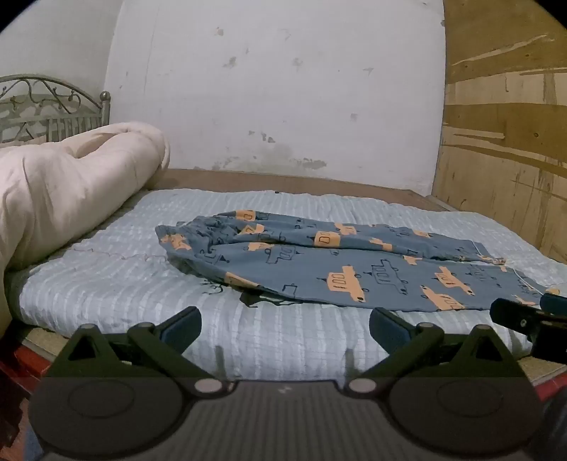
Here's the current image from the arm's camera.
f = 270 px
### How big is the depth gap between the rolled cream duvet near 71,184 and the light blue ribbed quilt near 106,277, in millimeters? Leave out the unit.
60

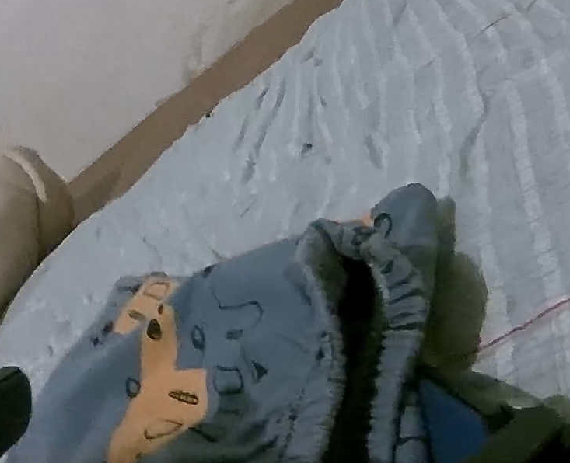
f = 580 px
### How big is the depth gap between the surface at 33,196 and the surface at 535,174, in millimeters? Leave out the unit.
805

